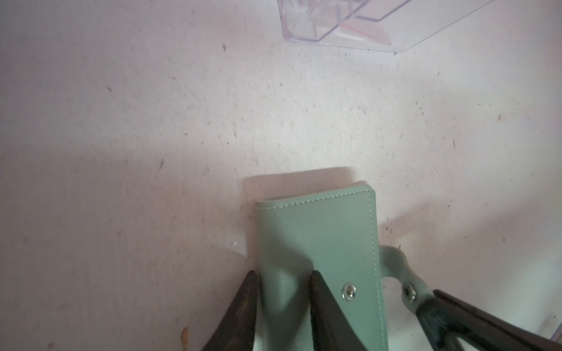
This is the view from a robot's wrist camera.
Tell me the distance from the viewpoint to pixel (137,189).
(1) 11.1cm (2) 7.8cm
(2) 7.8cm
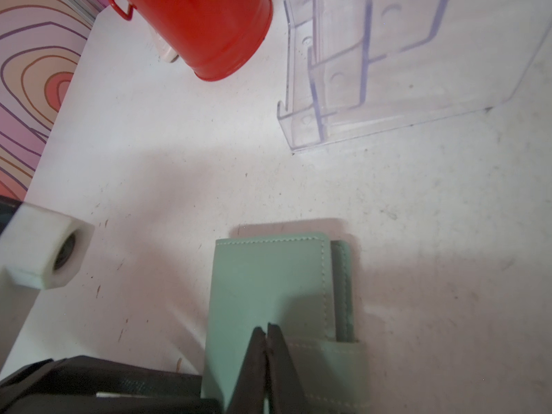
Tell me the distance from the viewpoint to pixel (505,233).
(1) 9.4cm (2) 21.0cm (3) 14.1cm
(1) 9.4cm
